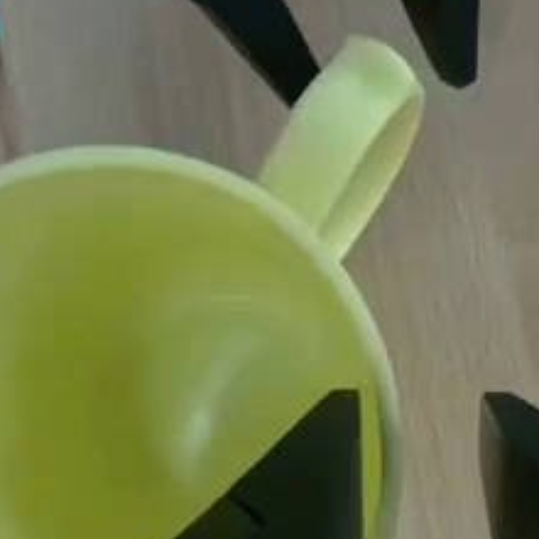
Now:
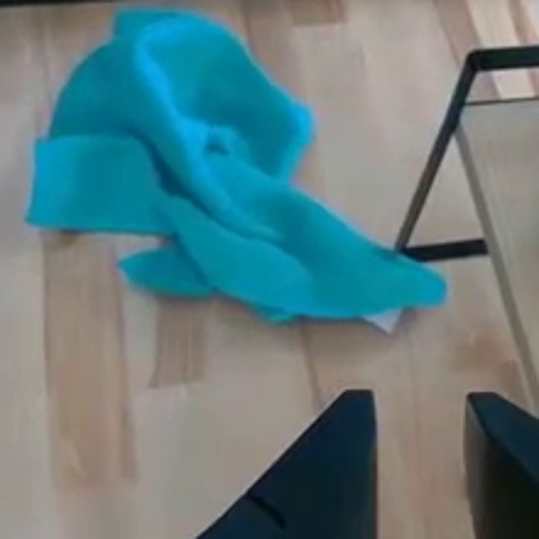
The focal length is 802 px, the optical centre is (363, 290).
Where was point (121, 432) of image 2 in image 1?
out of view
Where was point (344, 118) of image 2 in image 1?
out of view
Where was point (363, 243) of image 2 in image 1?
out of view
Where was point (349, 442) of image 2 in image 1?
on the gripper
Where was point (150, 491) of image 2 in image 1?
out of view
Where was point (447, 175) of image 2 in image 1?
out of view
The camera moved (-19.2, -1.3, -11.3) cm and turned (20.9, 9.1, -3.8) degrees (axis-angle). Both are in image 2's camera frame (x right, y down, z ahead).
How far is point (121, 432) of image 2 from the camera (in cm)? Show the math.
In image 1: out of view, so can't triangulate
Depth ≈ 42.6 cm
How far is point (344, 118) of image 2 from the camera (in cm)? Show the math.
In image 1: out of view, so can't triangulate
Depth ≈ 53.2 cm
